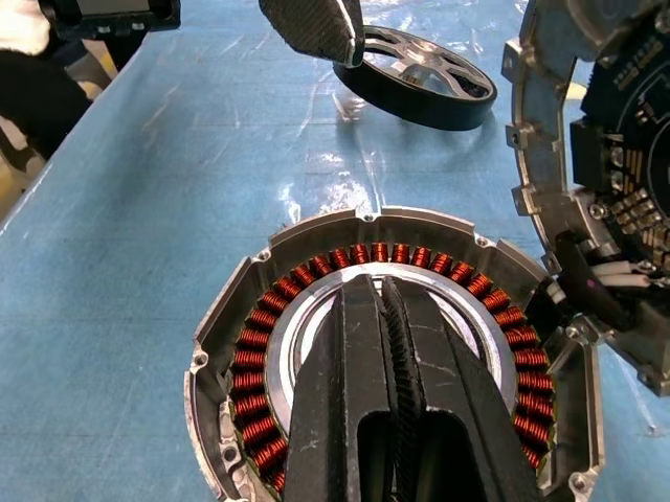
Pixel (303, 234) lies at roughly 13.1 cm from the camera.
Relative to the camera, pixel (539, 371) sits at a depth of 10.0 cm.
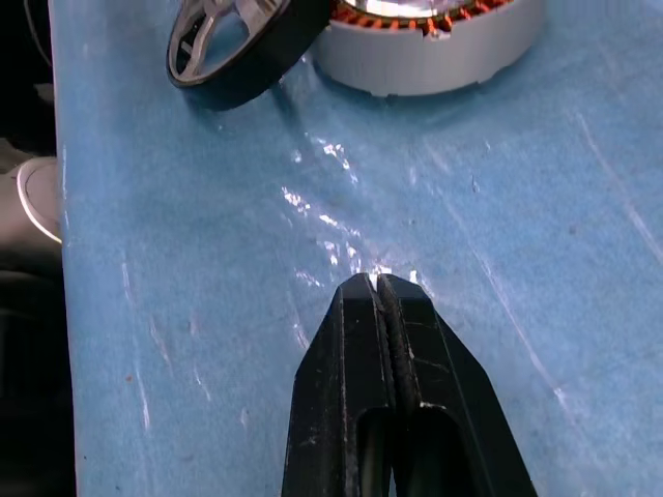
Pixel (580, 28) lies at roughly 14.5 cm from the camera.
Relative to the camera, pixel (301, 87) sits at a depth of 15.4 cm.
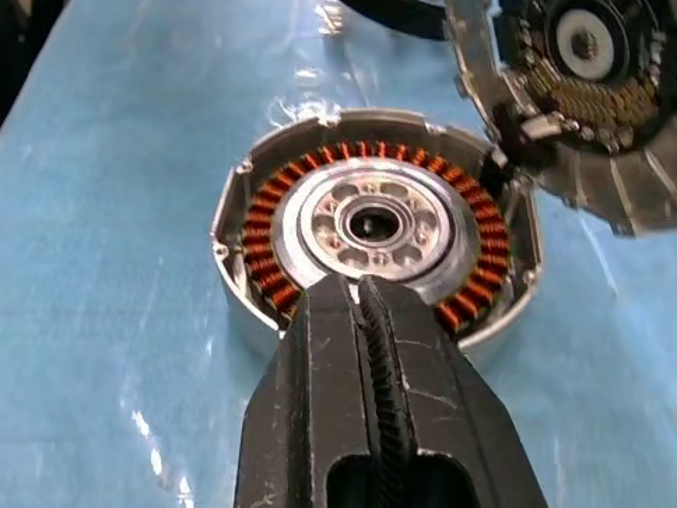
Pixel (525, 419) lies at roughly 15.4 cm from the camera.
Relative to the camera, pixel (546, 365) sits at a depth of 16.4 cm.
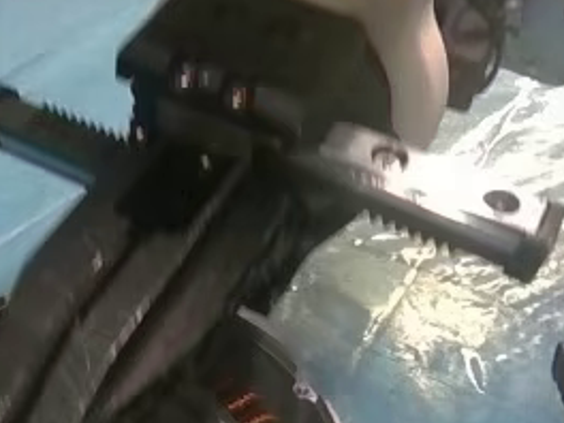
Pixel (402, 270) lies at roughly 26.7 cm from the camera.
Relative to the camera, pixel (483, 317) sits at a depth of 25.4 cm.
